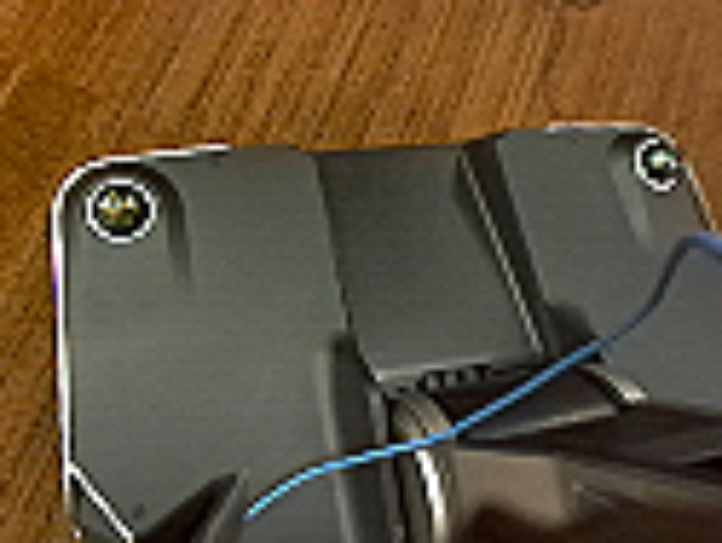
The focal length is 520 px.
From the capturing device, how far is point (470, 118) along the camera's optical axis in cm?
89.7

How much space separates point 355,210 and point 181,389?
0.237 m

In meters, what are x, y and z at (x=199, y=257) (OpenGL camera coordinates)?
(-0.138, 0.012, -0.435)

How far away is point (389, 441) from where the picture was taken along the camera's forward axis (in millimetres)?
387

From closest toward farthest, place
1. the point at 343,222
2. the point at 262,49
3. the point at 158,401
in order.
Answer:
the point at 158,401
the point at 343,222
the point at 262,49

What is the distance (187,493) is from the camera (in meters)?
0.387

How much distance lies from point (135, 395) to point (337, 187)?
269 millimetres

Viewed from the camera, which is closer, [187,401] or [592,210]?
[187,401]

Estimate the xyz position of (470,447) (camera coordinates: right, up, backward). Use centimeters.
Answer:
(6.9, -11.3, -34.1)

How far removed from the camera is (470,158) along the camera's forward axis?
55.7 centimetres

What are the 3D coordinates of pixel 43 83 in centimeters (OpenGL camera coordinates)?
(-43.6, 25.8, -68.4)

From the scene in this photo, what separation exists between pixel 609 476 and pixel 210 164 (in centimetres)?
38.0

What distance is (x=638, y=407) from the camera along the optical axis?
14.85 inches

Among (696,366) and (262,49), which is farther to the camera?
(262,49)

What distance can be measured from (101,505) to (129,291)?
16.2 centimetres

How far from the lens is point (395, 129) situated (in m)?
0.839

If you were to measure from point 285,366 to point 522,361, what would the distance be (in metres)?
0.231

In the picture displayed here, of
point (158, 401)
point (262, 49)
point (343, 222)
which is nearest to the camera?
point (158, 401)

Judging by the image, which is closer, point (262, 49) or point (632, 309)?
point (632, 309)

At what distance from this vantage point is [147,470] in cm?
38.6

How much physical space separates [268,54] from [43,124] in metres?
0.336

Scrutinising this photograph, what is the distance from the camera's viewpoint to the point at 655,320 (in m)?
0.542

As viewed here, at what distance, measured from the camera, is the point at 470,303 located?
519 mm
